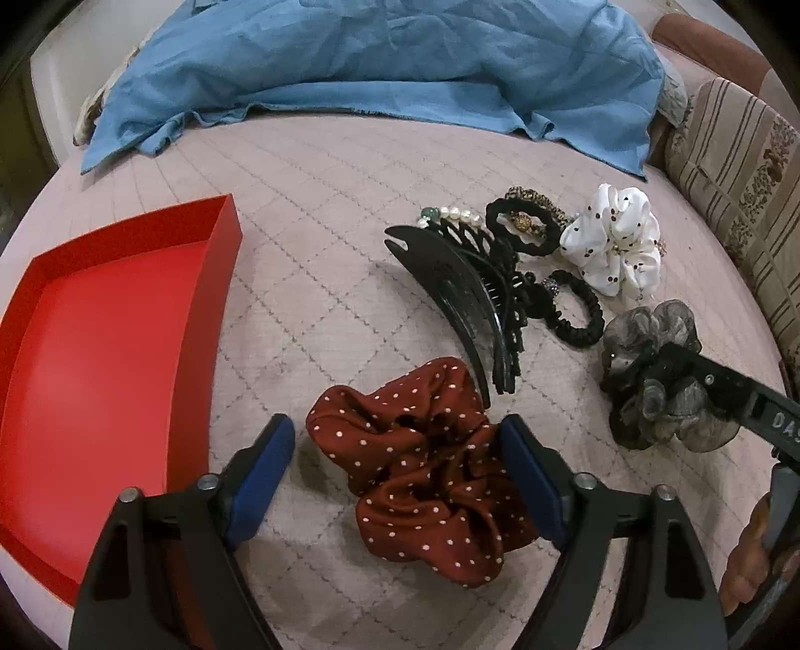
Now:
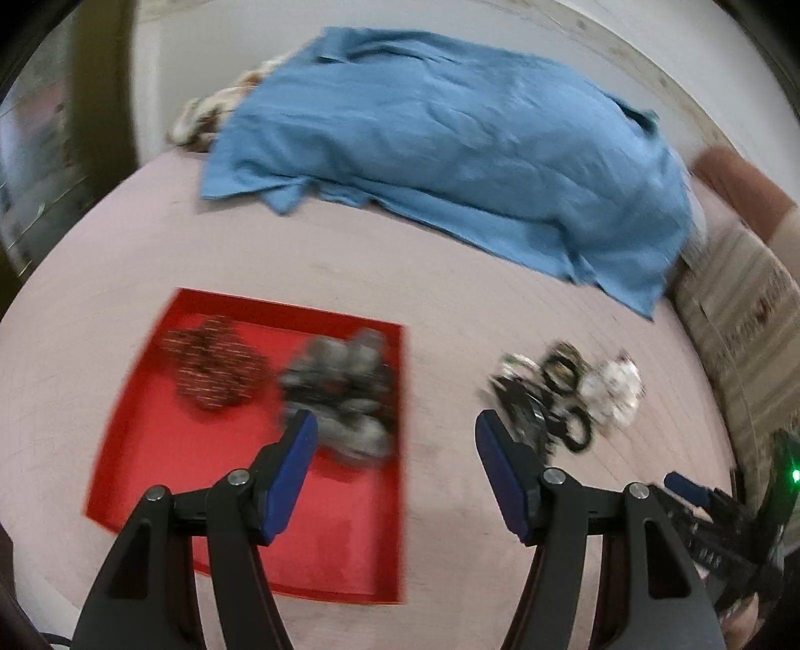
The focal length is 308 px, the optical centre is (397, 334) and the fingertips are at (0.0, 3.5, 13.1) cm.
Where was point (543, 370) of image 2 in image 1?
[493, 220]
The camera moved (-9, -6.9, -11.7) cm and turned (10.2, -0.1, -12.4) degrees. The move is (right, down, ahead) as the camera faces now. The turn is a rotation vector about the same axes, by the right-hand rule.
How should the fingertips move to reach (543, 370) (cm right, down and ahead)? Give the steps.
Same point in image 1: (493, 220)
Lens distortion: too large to triangulate
Depth ≈ 32.3 cm
Right of the camera ≈ 16.8 cm
Down from the camera ≈ 4.1 cm
From the fingertips = (right, down, depth) - fingertips = (16.8, 4.1, 32.3) - (0.0, 3.5, 13.1) = (16.8, 0.6, 19.2) cm
Would closing now pinch that exact spot? no
